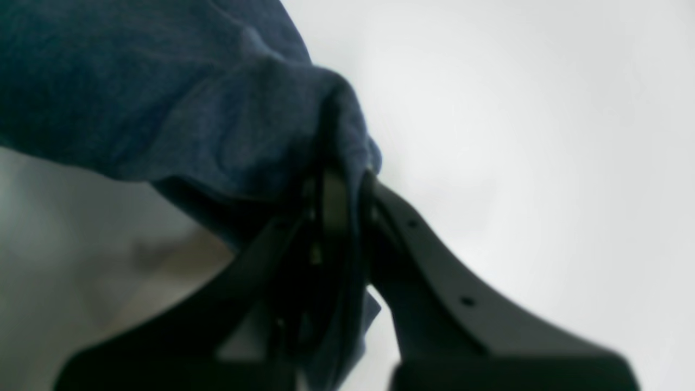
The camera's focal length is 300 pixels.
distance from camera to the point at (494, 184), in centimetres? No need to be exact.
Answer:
20 cm
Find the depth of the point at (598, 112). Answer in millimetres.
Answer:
230 mm
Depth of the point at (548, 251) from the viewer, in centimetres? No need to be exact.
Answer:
21 cm
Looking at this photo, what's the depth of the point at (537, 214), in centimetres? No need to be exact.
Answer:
21 cm
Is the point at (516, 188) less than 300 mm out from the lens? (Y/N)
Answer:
Y
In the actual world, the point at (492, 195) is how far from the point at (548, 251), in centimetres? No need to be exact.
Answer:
6 cm
